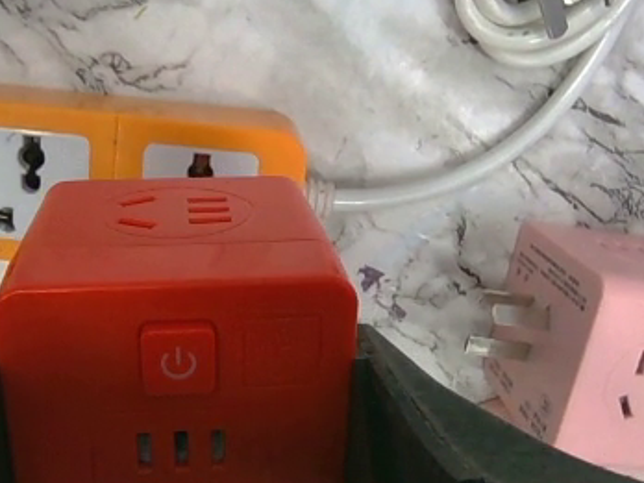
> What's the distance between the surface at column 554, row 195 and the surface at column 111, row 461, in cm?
About 19.1 cm
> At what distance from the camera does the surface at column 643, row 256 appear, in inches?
About 9.4 in
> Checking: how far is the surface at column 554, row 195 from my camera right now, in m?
About 0.260 m
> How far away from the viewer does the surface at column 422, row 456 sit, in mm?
About 91 mm
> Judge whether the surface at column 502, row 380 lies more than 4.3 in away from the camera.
Yes
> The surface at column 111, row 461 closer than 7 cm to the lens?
No
